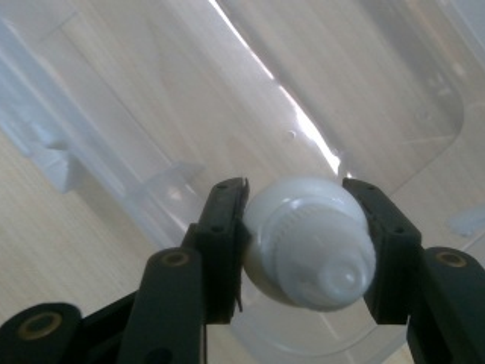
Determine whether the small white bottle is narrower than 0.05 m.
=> yes
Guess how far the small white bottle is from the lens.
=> 0.071 m
